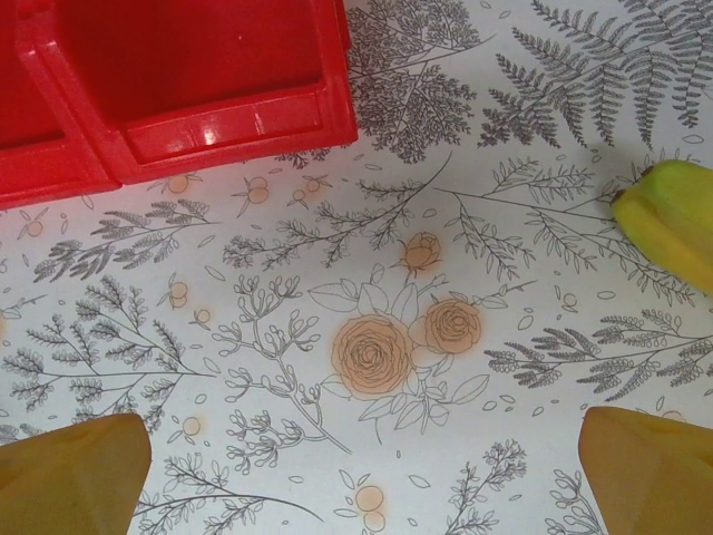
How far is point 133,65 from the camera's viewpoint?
0.750ft

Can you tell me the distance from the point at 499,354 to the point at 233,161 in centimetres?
15.8

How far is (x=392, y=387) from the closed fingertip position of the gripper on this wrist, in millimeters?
117

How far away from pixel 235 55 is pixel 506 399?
236 mm

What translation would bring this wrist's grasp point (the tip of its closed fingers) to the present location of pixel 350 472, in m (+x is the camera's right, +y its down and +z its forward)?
(-0.006, 0.060, 0.109)

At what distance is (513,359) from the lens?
8.00 inches

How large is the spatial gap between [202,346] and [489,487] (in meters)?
0.154

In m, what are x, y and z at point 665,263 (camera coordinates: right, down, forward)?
(0.136, -0.002, 0.191)

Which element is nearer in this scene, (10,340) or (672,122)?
(672,122)

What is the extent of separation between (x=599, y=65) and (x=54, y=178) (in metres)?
0.284

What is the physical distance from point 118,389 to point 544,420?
21.1 cm

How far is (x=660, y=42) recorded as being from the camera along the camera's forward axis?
223mm

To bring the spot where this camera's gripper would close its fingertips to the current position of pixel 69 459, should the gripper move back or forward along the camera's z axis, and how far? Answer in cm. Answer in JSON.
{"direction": "back", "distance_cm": 2.3}

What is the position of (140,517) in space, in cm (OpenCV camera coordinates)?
(-10.7, 12.3, 21.1)

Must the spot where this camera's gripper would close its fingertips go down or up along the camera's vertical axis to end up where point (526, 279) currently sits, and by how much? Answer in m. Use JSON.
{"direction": "up", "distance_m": 0.030}

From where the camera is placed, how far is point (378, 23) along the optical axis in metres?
0.246

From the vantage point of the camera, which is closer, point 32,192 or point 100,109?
point 100,109

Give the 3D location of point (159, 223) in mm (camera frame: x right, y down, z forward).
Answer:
(-110, -24, 239)

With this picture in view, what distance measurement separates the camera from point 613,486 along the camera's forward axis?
0.083 m

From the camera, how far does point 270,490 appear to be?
206mm

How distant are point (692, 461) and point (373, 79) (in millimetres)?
223

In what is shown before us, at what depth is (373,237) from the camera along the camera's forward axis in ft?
0.730

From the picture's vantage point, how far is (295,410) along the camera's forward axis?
211mm

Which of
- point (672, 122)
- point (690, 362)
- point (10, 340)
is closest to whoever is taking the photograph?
point (690, 362)

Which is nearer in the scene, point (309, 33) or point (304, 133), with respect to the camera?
point (304, 133)

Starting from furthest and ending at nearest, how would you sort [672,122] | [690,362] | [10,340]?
[10,340] > [672,122] > [690,362]

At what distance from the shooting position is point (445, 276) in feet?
0.703
